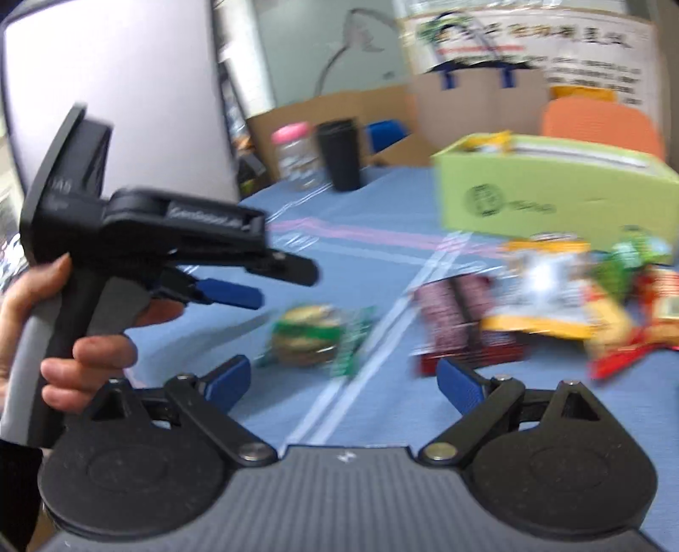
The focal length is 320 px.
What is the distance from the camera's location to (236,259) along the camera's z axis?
15.9cm

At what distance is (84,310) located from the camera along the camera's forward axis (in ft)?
0.396

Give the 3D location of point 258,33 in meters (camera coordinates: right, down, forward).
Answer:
(-0.488, -1.347, 1.270)

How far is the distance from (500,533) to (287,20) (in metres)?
1.767

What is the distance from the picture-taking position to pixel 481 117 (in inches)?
29.94

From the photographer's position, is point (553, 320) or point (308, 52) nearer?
point (553, 320)

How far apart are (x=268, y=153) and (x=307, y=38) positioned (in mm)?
913

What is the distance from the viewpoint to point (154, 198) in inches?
4.72

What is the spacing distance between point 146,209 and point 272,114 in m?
0.723

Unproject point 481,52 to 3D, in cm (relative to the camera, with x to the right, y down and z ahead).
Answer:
(46.1, -80.0, 81.6)

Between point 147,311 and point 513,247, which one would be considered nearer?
point 147,311

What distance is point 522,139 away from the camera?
363 mm

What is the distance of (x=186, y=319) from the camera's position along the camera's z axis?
0.298 m

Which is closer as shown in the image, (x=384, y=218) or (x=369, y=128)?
(x=384, y=218)

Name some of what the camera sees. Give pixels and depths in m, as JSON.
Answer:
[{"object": "green box", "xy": [530, 195], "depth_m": 0.270}, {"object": "dark red packet", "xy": [462, 322], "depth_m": 0.187}]

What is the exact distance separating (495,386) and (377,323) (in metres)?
0.155

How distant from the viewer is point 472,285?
21.4 centimetres

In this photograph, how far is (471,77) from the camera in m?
0.714
